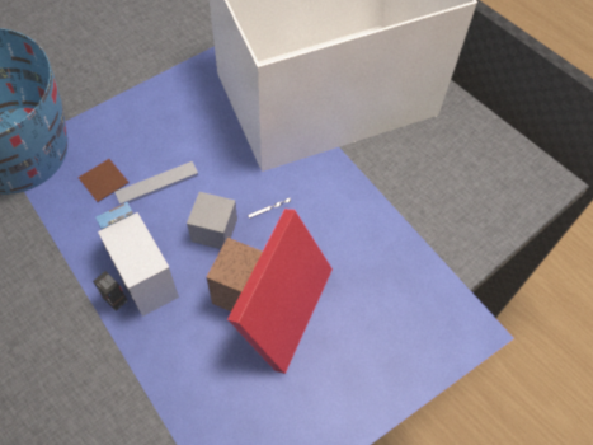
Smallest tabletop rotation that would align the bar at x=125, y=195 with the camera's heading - 61 degrees
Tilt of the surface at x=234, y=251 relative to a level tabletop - 0 degrees
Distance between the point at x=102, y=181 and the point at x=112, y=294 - 0.217 metres
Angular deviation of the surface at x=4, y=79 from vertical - 9 degrees
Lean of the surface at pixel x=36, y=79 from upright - 8 degrees
